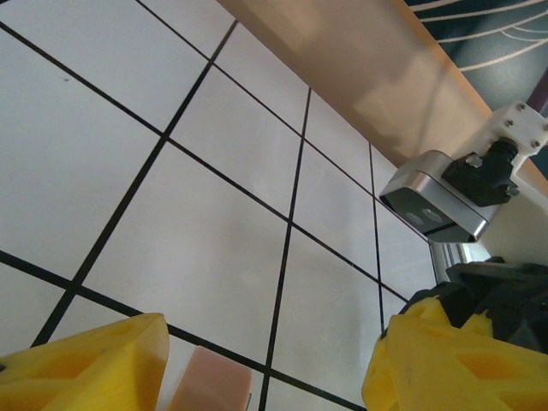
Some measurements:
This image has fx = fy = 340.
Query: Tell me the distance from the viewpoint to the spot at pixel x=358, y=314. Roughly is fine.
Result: It's roughly 24 cm from the lens.
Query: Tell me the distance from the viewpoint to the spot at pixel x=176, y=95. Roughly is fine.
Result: It's roughly 22 cm from the lens.
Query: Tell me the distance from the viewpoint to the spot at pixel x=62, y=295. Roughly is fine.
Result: It's roughly 13 cm from the lens.
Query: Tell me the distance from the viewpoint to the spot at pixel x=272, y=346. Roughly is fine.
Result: It's roughly 18 cm from the lens.
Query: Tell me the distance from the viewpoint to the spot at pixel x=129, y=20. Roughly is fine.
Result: It's roughly 22 cm from the lens.
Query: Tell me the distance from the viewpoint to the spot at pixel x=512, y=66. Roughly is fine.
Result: It's roughly 39 cm from the lens.
